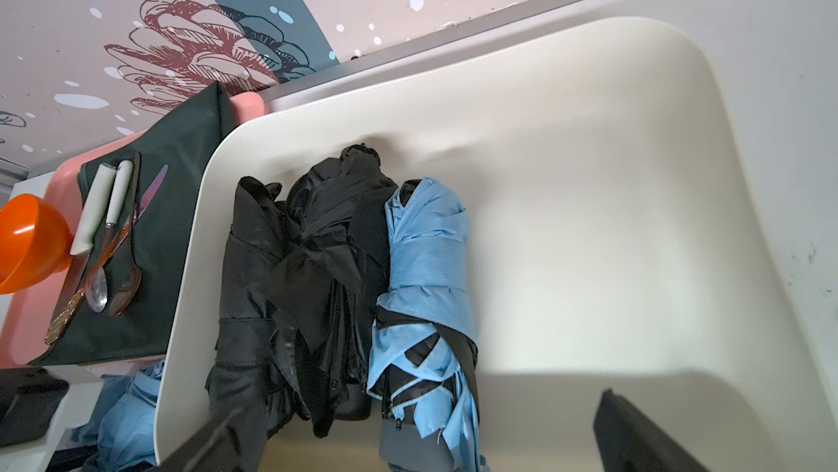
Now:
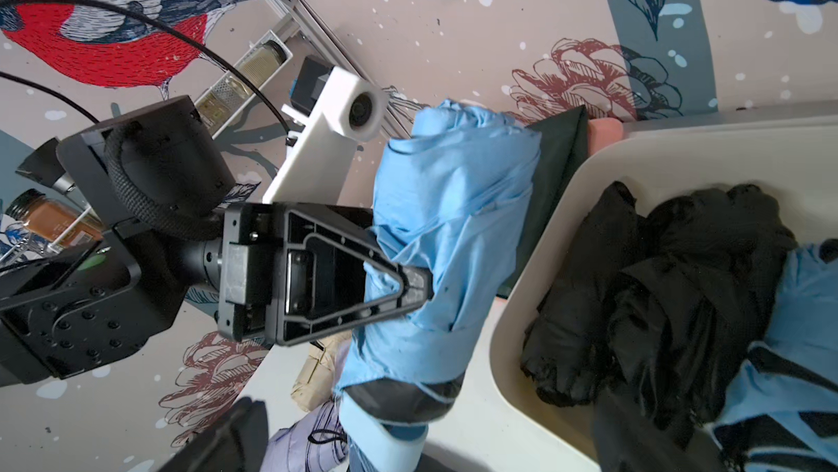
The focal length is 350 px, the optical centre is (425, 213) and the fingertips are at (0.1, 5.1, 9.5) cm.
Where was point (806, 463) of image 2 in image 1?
[417, 389]
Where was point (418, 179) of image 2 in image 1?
out of view
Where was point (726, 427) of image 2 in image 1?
[376, 385]
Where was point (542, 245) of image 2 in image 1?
[191, 281]
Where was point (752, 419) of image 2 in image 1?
[385, 371]
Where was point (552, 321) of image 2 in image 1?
[223, 365]
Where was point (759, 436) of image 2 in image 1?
[392, 382]
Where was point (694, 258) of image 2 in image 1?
[322, 240]
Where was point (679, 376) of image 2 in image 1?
[326, 369]
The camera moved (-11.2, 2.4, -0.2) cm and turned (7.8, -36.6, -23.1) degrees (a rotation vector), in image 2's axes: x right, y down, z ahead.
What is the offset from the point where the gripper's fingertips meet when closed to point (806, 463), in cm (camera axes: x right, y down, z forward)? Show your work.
Same point in image 1: (417, 389)
Lens distortion: small
Without the rotation = (417, 389) rotated by (-7.8, 36.6, 23.1) degrees = (568, 514)
Shift in x = 568 − 806 = -238 px
Pixels from centre = 568 − 425 = 143 px
Depth = (focal length × move right − pixels from centre × move ahead) / shift = (350 × (-11.2) − 143 × (-0.2)) / (-238) = (-3920 − (-28.6)) / (-238) = -3891.4 / (-238) = 16.4 cm
Right of the camera ≈ 17.9 cm
Down from the camera ≈ 11.0 cm
Offset = (right, down, depth) − fingertips = (17.9, 11.0, 16.4) − (0.1, 5.1, 9.5) = (17.8, 5.9, 6.9) cm
Between the fingers? no
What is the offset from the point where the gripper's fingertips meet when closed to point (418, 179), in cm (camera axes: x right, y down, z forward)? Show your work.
Same point in image 1: out of view, so can't triangulate
Estimated depth ≈ 14.5 cm
Right of the camera = (x − centre x) × depth / focal length = (418 − 425) × 14.5 / 350 = -0.3 cm
Down from the camera = (y − centre y) × depth / focal length = (179 − 213) × 14.5 / 350 = -1.4 cm
Offset = (right, down, depth) − fingertips = (-0.3, -1.4, 14.5) − (0.1, 5.1, 9.5) = (-0.4, -6.5, 5.0) cm
Between the fingers? no
